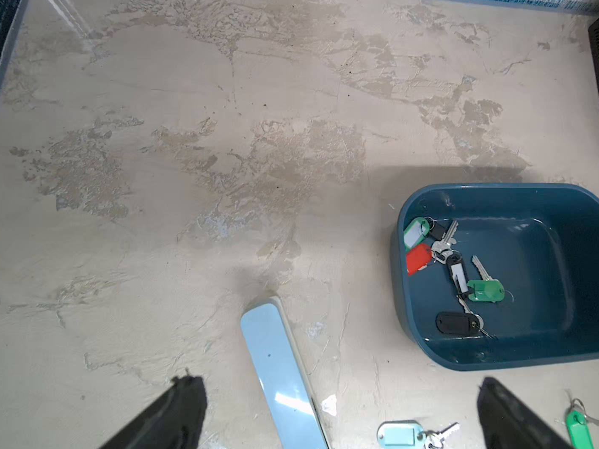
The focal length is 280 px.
Q1. am i left of the pale blue stapler at x=286, y=387
(yes/no)
A1. no

Q2. What is the distance that the fingertips are from the red tag at x=419, y=258? (in inches)
A2. 9.7 inches

Q3. How far forward is the pale blue stapler at x=286, y=387, measured from the fingertips along where the gripper points? (in inches)
A3. 3.5 inches

Q4. Please report the distance between the fingertips and the storage box at x=563, y=264. (in inches)
A4. 14.8 inches

